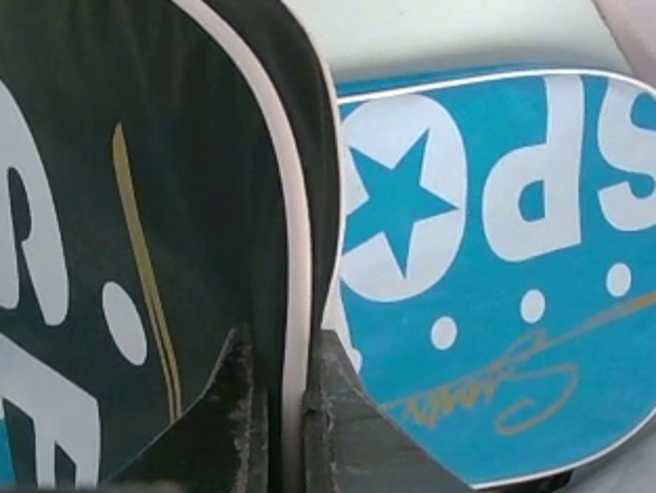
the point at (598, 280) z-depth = 500 millimetres.
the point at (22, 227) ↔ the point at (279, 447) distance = 153 millimetres.
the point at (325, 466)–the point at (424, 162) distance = 342 millimetres.
